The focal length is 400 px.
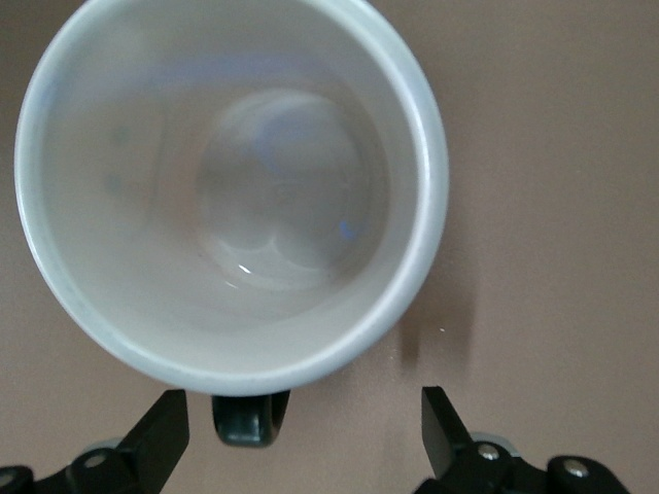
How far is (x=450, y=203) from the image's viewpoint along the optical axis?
0.546 feet

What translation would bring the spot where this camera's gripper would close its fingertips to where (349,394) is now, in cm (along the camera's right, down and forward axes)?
(1.9, 0.5, 1.3)

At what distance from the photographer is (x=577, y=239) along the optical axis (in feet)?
0.55

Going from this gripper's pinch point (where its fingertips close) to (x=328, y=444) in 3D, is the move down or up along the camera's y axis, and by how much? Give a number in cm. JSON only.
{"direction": "down", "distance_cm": 2.9}

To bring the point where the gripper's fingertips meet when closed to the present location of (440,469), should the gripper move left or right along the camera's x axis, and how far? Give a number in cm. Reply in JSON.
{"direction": "right", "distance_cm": 4.4}

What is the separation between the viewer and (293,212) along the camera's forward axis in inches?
6.64

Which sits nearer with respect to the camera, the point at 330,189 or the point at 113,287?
the point at 113,287

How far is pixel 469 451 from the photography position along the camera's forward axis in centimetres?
10.5

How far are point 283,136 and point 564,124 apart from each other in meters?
0.12

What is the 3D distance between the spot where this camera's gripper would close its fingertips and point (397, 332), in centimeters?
4.7

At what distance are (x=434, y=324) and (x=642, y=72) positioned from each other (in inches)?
5.18

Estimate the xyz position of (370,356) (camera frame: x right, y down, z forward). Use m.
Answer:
(0.017, 0.047, 0.175)

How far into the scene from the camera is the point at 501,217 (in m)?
0.17

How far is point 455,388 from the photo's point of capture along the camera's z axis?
0.573 feet

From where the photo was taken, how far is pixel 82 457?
0.10 meters

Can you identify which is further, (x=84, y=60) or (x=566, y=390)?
(x=566, y=390)

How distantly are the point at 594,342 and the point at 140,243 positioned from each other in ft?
0.60

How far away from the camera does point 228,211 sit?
0.556ft

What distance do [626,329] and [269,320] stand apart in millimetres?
153

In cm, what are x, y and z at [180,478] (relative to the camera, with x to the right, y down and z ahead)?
(-7.0, 10.7, 18.4)

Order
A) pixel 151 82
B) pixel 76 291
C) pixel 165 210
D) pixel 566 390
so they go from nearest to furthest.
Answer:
pixel 76 291, pixel 151 82, pixel 165 210, pixel 566 390

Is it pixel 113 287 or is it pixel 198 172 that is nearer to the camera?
pixel 113 287

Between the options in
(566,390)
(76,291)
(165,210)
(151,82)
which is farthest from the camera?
(566,390)

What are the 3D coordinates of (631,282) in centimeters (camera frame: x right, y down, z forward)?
(12.7, 1.4, 16.7)

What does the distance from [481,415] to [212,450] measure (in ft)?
0.40

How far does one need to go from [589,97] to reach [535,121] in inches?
0.91

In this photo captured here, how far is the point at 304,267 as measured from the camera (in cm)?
16.9
